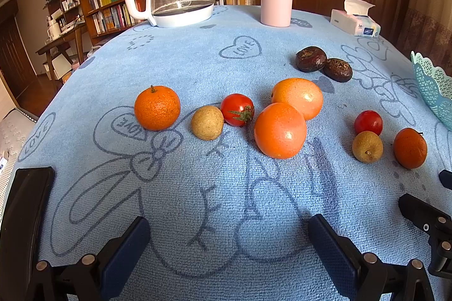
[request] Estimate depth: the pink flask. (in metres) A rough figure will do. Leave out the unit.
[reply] 0.28
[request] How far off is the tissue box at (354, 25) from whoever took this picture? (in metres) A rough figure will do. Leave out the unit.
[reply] 0.31
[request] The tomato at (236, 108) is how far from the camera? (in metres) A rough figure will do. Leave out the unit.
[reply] 0.14
